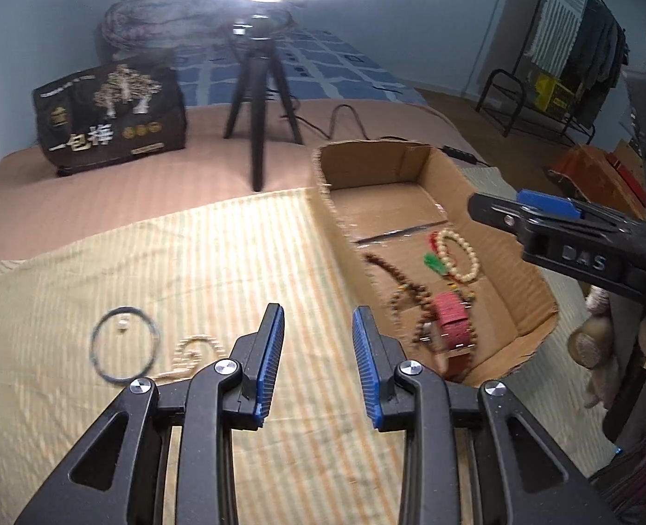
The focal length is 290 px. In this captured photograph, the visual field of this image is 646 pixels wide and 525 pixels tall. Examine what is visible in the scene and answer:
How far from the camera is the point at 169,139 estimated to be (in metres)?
0.33

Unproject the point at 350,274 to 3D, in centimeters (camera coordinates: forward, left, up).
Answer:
(24.7, -2.4, -1.0)

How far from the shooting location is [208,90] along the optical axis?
1.645 feet

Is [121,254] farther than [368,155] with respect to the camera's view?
No

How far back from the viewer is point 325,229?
11.08 inches

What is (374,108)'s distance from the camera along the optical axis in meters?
0.51

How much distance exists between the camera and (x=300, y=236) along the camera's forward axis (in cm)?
28.7

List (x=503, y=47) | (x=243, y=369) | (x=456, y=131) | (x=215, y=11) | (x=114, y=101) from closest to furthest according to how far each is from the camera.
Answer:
(x=243, y=369) → (x=114, y=101) → (x=456, y=131) → (x=215, y=11) → (x=503, y=47)

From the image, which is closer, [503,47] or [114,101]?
[114,101]

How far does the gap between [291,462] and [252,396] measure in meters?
0.14

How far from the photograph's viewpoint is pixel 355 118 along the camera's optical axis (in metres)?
0.47

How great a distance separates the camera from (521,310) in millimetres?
248

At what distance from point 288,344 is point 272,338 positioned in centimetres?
13.1

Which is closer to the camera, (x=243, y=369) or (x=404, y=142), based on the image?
(x=243, y=369)

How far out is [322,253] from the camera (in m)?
0.28

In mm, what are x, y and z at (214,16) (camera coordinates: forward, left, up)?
(656, 373, 839)

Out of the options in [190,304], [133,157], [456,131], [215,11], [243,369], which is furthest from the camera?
[215,11]

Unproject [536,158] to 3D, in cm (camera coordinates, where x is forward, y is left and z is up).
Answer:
(135.9, -137.2, 62.9)

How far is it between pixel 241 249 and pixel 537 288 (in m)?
0.30

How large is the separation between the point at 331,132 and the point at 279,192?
0.17 m

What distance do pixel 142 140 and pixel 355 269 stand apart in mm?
331

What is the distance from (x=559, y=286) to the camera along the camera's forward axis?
1.007ft

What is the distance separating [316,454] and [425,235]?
24.6 centimetres
